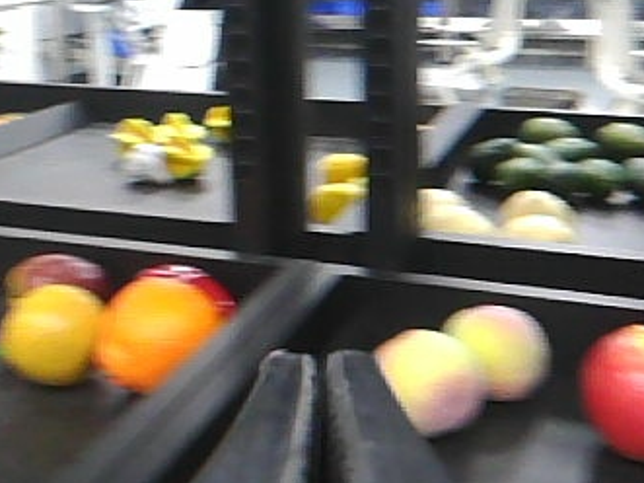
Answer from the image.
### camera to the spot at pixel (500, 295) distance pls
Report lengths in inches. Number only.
32.0

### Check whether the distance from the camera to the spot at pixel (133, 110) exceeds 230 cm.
No

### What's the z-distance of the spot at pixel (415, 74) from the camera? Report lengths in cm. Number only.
83.7

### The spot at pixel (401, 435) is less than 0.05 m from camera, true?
No

